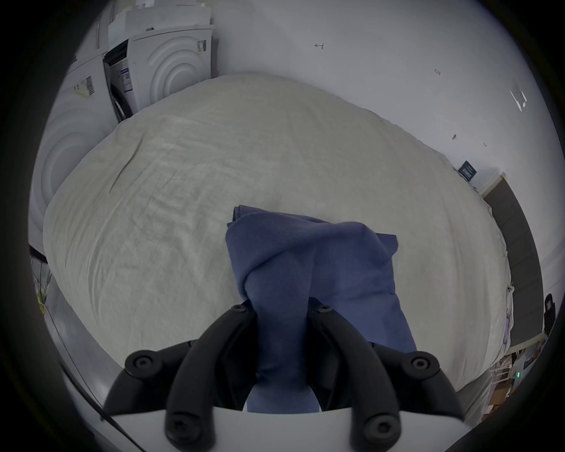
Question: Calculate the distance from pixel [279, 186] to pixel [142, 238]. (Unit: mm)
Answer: 211 mm

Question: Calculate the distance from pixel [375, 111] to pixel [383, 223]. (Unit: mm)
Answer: 878 mm

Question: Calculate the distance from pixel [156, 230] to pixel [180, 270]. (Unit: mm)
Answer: 68 mm

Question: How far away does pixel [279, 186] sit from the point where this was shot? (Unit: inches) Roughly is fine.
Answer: 10 in

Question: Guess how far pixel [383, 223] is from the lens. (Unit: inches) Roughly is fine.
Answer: 10 in

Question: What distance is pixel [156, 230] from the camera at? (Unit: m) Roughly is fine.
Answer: 0.18 m

